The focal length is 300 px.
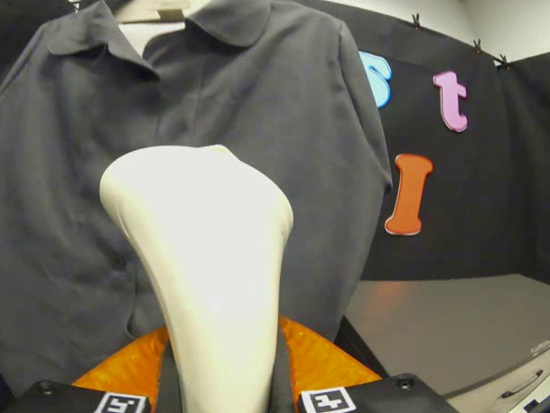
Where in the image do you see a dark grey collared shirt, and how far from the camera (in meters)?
(75,160), 0.221 meters

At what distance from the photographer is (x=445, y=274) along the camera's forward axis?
3.548 feet

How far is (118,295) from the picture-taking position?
225 mm

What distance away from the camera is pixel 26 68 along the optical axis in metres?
0.21

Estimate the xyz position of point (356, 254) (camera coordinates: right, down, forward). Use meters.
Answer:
(0.068, 0.045, 0.237)

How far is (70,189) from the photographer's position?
0.724 feet

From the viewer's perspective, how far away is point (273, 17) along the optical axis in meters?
0.25

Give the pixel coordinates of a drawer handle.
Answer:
(519, 384)

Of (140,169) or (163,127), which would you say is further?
(163,127)

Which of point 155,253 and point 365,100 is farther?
point 365,100

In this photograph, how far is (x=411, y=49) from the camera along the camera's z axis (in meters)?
1.00

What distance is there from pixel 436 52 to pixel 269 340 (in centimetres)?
144.6

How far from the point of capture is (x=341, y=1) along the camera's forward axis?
1051 mm

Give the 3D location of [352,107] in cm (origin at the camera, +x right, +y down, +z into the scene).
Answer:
(7.4, -10.1, 25.1)

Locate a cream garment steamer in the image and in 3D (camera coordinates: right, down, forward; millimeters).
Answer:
(206, 259), at (-26, 23, 109)

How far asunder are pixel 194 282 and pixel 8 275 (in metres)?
0.25

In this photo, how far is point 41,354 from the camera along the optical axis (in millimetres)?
182

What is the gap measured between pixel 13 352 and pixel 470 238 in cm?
142.7

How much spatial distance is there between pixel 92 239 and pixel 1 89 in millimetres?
235

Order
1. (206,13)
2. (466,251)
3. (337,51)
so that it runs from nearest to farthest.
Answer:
(206,13)
(337,51)
(466,251)
